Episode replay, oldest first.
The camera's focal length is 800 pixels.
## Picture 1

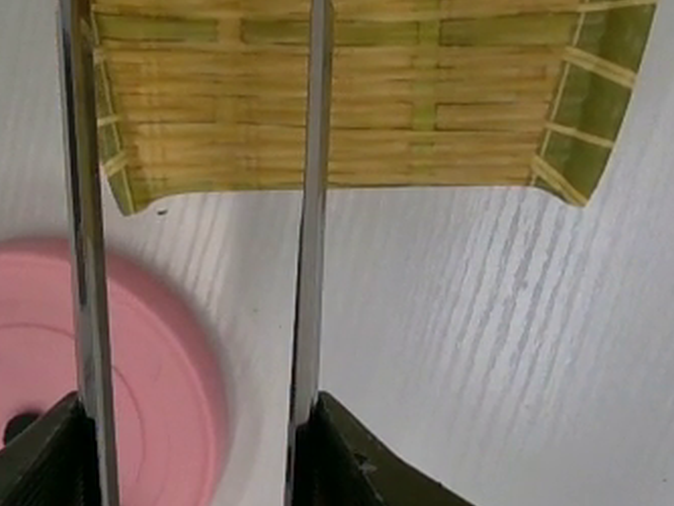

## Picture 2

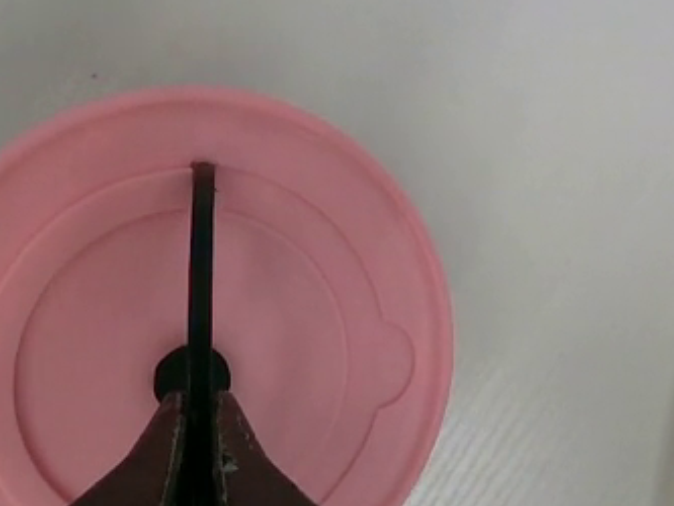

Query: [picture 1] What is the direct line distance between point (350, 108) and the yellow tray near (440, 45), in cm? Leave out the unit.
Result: 2.8
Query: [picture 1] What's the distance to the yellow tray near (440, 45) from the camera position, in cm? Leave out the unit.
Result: 21.5
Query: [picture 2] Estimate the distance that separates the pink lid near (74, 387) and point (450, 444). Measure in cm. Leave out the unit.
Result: 16.8
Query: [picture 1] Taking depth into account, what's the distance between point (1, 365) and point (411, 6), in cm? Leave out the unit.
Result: 16.0
